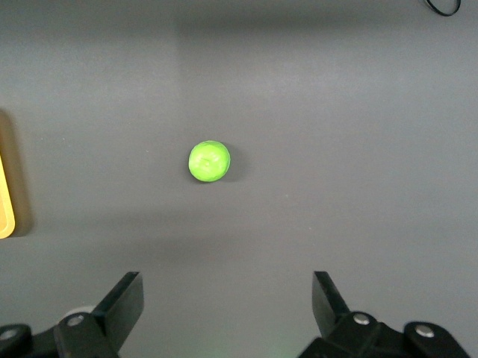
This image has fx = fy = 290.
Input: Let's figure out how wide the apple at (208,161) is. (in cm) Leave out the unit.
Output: 7.5
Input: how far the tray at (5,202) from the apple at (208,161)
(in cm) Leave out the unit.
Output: 41.9
